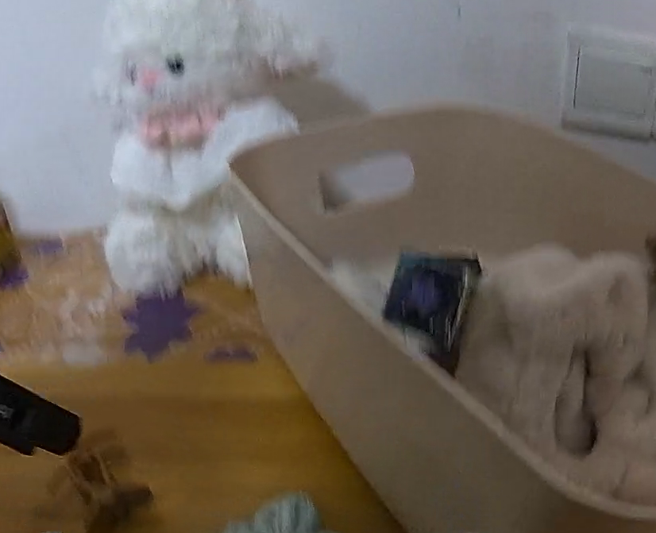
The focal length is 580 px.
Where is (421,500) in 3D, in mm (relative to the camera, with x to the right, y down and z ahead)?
(36, 85, 204)

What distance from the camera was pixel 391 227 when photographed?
411 millimetres

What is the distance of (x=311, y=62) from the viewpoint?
1.275ft

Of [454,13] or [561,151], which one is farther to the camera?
[454,13]

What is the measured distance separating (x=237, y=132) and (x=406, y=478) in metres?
0.249

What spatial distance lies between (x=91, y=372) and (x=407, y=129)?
25.9 centimetres

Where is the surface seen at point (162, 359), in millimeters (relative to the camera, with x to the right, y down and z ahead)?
(-105, 57, 362)

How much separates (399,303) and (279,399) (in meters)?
0.167

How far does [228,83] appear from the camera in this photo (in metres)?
0.367

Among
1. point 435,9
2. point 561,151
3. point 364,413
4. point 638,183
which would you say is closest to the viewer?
point 364,413

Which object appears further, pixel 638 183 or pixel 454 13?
pixel 454 13

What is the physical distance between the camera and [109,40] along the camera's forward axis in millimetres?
364

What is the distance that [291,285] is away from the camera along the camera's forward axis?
0.259 metres

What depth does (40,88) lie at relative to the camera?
1.521 ft

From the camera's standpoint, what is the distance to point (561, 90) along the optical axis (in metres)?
0.457

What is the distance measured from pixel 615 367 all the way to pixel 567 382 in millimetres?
18

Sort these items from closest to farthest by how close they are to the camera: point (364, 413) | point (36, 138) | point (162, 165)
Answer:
1. point (364, 413)
2. point (162, 165)
3. point (36, 138)

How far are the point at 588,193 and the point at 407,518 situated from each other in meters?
0.226

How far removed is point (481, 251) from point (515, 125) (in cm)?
9.9

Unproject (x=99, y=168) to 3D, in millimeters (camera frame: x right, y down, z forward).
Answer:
(-202, -96, 507)

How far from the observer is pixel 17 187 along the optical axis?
514 millimetres

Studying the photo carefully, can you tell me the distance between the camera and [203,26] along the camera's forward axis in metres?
0.352

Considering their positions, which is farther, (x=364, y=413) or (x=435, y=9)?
(x=435, y=9)
